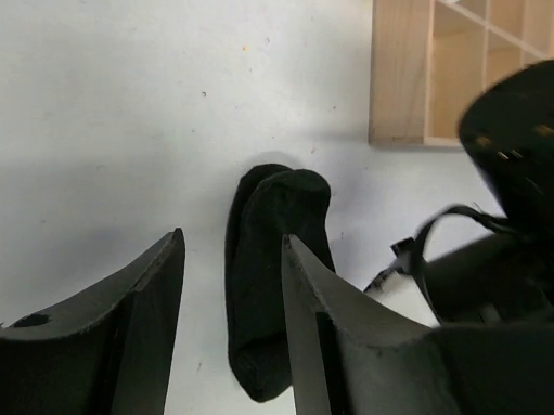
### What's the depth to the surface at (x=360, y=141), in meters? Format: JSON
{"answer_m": 0.358}

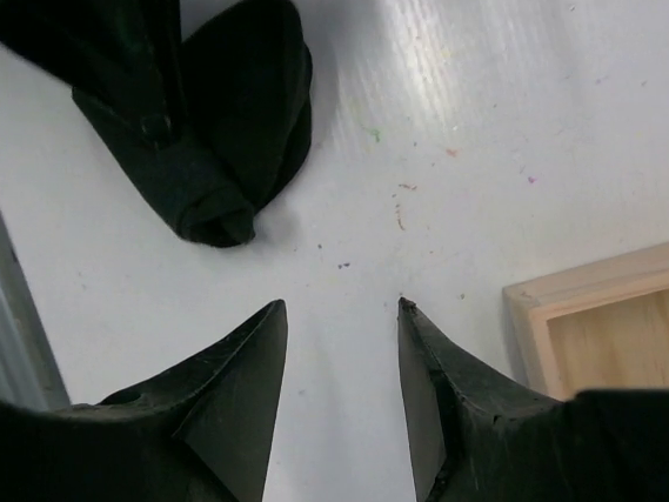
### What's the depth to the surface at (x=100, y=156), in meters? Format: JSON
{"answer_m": 0.257}

